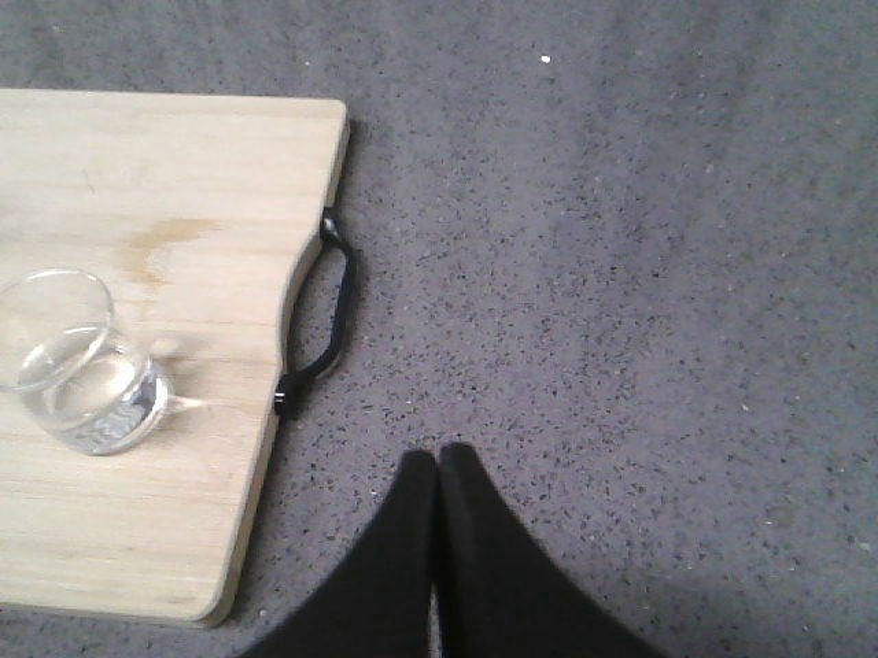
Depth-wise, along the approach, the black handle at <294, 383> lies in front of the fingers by 15.6 centimeters.
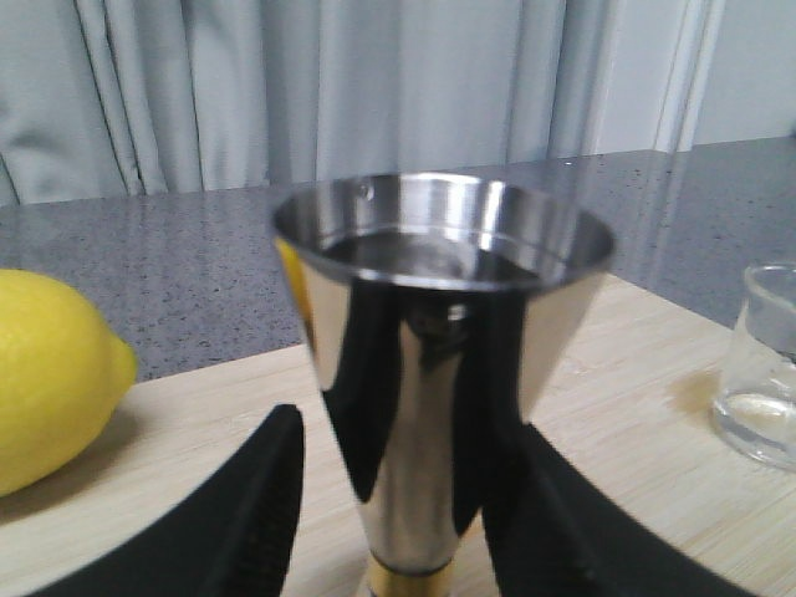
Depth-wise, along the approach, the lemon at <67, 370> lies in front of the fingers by 5.5 centimeters.
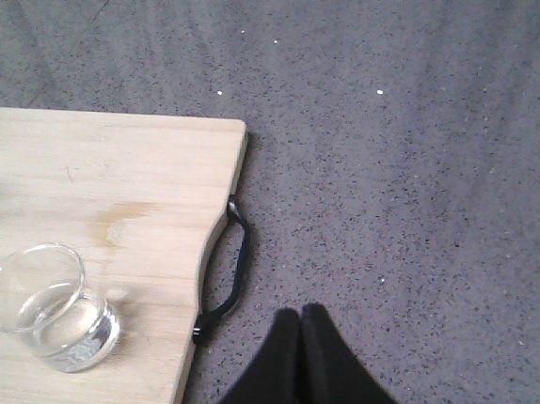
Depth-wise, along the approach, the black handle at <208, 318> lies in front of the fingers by 14.1 centimeters.
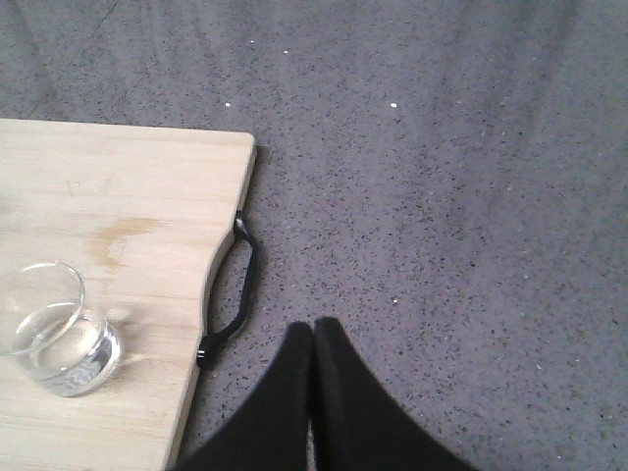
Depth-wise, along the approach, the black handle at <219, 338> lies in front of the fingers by 14.1 centimeters.
